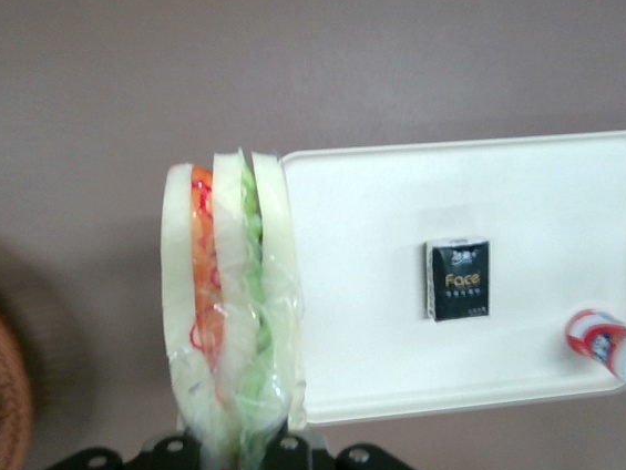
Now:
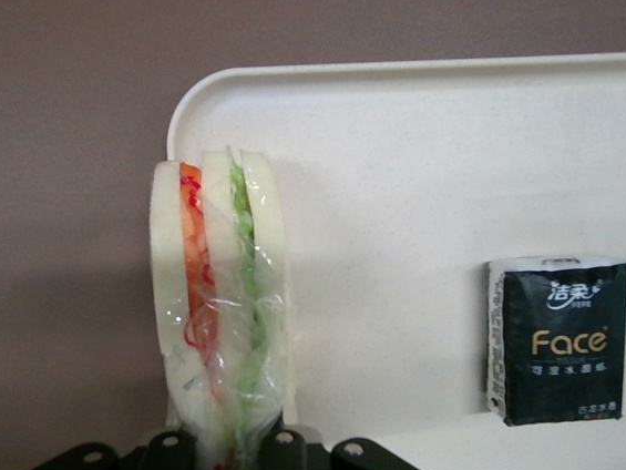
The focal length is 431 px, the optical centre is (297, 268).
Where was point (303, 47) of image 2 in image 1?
[331, 135]
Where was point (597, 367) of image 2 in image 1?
[475, 290]
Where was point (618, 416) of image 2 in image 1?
[487, 314]
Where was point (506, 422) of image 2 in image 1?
[435, 320]
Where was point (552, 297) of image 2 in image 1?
[453, 258]
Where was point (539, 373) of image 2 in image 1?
[449, 295]
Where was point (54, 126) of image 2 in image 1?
hidden
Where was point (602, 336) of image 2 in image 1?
[477, 275]
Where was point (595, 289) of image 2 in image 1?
[473, 254]
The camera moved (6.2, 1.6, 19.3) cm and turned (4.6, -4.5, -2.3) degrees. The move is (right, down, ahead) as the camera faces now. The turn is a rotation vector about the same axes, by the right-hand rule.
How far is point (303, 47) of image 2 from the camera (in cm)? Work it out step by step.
Same point in image 1: (331, 135)
Lens distortion: small
With the camera's turn undone = (331, 135) rotated by (-4.6, 4.5, 2.3) degrees = (369, 173)
Shift in y = 173 − 47 = 126 px
Pixels from centre = 173 − 268 = -95 px
Depth = (focal length × move down − pixels from centre × move ahead) / shift = (431 × 1.6 − (-95) × 19.3) / 126 = (689.6 − (-1833.5)) / 126 = 2523.1 / 126 = 20.0 cm
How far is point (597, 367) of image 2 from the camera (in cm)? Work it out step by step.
Same point in image 1: (475, 290)
Lens distortion: small
With the camera's turn undone = (475, 290) rotated by (-4.6, 4.5, 2.3) degrees = (516, 335)
Shift in x = 516 − 597 = -81 px
Pixels from centre = 516 − 297 = 219 px
Depth = (focal length × move right − pixels from centre × move ahead) / shift = (431 × 6.2 − 219 × 19.3) / (-81) = (2672.2 − 4226.7) / (-81) = -1554.5 / (-81) = 19.2 cm
